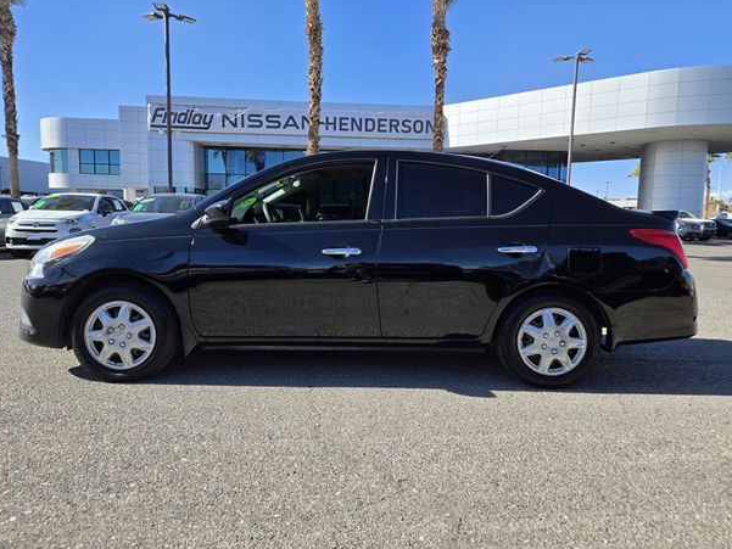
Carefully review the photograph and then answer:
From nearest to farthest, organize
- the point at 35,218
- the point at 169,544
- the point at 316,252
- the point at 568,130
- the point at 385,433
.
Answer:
the point at 169,544 < the point at 385,433 < the point at 316,252 < the point at 35,218 < the point at 568,130

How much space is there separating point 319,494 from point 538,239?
2.46 metres

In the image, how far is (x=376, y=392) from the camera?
3.83 meters

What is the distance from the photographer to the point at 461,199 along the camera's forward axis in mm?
3979

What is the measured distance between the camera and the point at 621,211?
13.0 ft

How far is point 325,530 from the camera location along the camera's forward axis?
2.22 m

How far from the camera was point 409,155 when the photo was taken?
13.4 feet

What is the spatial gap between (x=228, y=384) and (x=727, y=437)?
11.2 feet

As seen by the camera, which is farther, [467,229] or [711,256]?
[711,256]

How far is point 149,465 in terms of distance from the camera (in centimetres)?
271

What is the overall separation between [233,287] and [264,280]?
9.8 inches

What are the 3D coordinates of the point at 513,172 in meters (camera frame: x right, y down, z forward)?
(1.18, -0.82, 4.04)

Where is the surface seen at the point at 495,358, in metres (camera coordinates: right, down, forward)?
(1.21, 0.79, 4.76)

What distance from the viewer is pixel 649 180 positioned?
29.6 meters

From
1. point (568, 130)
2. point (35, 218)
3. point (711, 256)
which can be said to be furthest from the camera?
point (568, 130)

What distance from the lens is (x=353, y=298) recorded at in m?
3.82

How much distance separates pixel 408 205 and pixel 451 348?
1.17 metres

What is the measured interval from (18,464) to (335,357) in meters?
2.55

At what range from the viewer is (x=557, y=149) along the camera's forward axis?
32720 millimetres

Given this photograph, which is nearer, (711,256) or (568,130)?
(711,256)

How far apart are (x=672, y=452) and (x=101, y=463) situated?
3.23 m

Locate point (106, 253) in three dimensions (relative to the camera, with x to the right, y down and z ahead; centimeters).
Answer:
(-196, -16, 379)
